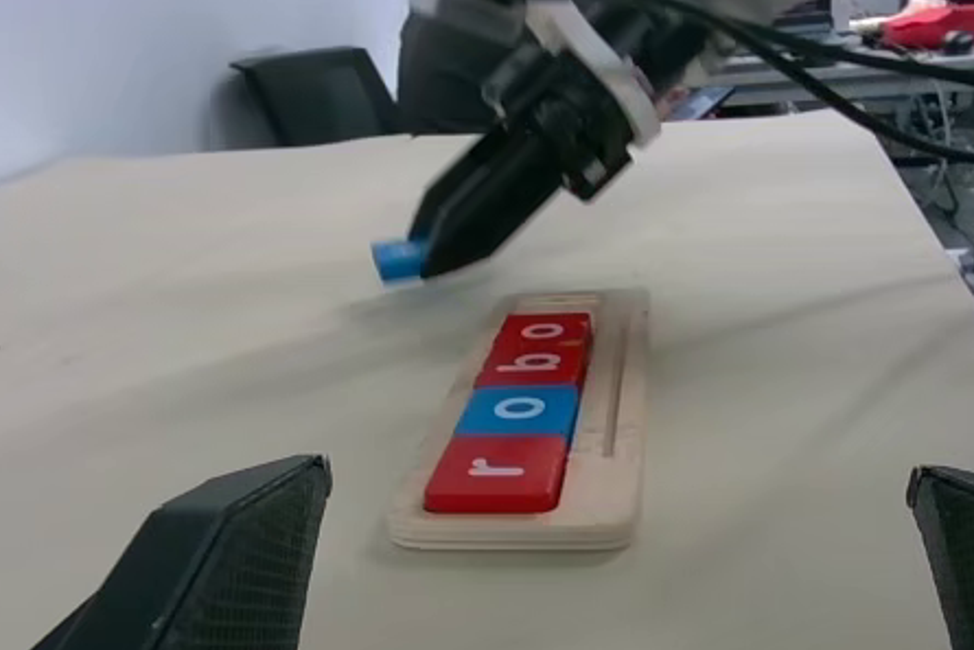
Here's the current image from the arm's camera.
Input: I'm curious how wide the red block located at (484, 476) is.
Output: The true width of the red block located at (484, 476) is 0.035 m.
